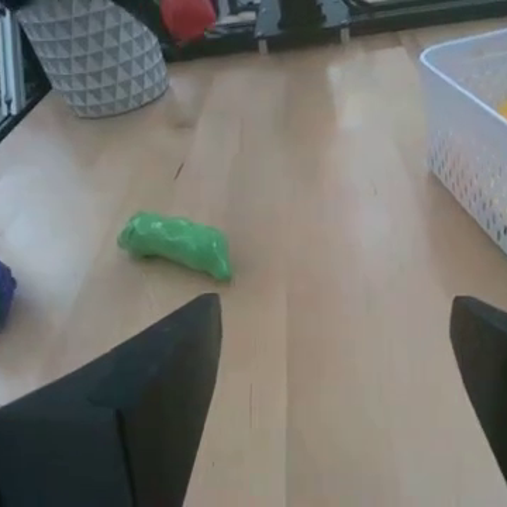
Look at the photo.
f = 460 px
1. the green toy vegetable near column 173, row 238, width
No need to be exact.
approx. 3 cm
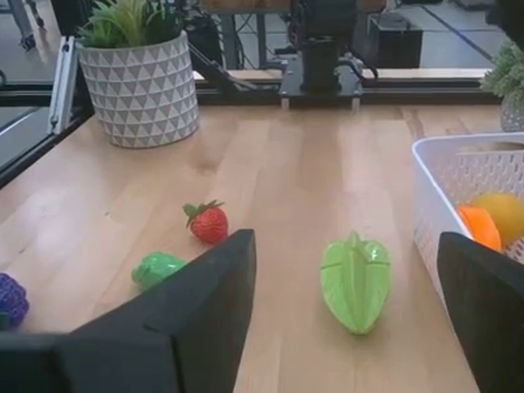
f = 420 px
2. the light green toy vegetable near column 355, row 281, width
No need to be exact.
approx. 5 cm
